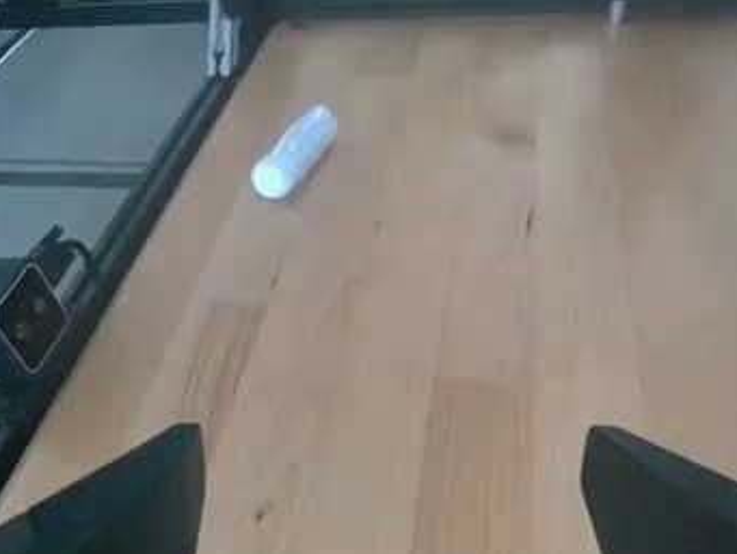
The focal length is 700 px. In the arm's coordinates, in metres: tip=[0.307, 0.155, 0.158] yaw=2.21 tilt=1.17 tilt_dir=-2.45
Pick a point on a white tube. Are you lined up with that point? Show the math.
White tube: at (297, 148)
Spot straight below the gripper: below the image
Error right in the image ≈ -0.052 m
Error up in the image ≈ 0.350 m
Image right, in the arm's axes = (cos(yaw), sin(yaw)) = (cos(2.21), sin(2.21)) = (-0.597, 0.803)
Image up, in the arm's axes = (-sin(yaw), cos(yaw)) = (-0.803, -0.597)
Move = error right * image right + error up * image up = -0.052 * (-0.597, 0.803) + 0.350 * (-0.803, -0.597) = (-0.250, -0.251) m
Goal = tip + move = (0.307, 0.155) + (-0.250, -0.251) = (0.057, -0.096) m
Length of the move = sqrt((-0.250)^2 + (-0.251)^2) = 0.354 m
Lined up (within 0.02 m)? 0.354 >= 0.02, so no
